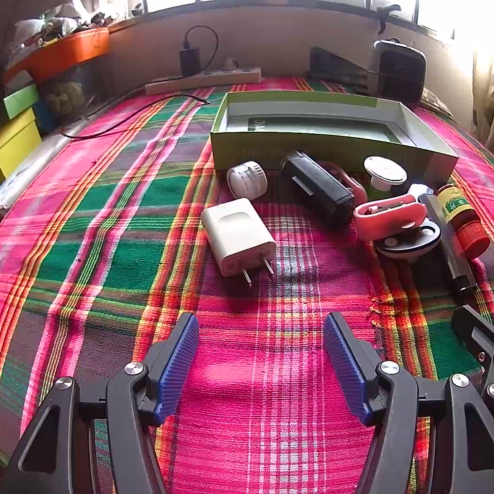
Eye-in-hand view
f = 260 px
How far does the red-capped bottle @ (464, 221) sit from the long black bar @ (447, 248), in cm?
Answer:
3.0 cm
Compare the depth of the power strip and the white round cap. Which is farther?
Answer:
the power strip
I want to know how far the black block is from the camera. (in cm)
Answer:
15.8 cm
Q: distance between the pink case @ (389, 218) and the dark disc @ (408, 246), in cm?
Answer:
2.1 cm
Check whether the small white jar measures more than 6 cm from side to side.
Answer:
no
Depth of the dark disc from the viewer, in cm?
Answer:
13.2 cm
